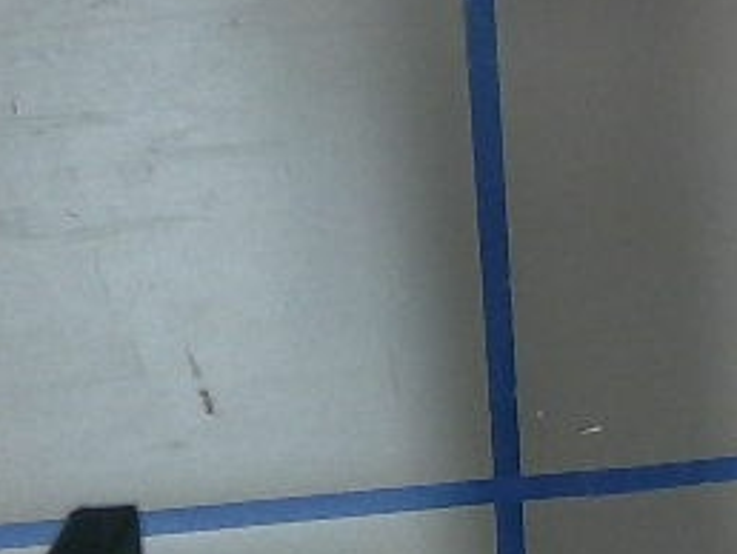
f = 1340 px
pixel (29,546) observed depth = 0.488 meters
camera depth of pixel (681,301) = 0.458 meters
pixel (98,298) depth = 0.457 meters
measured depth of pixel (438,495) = 0.482 meters
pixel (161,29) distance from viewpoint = 0.427 meters
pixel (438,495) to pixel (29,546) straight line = 0.146 meters
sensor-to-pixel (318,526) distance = 0.486 meters
